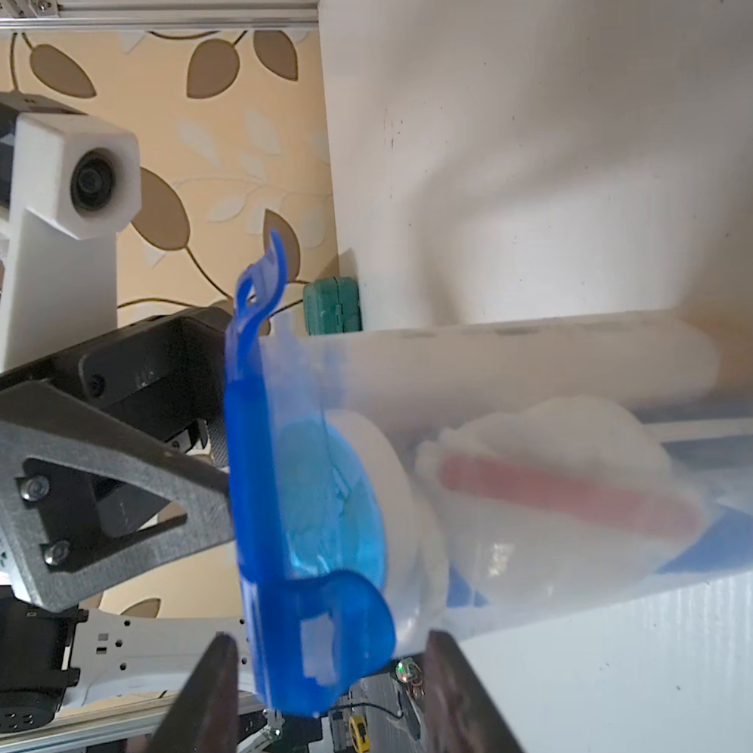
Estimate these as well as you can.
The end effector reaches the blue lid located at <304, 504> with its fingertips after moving 0 cm to the left, 2 cm up and 2 cm forward.
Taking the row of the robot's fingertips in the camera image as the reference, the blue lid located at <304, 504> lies above it.
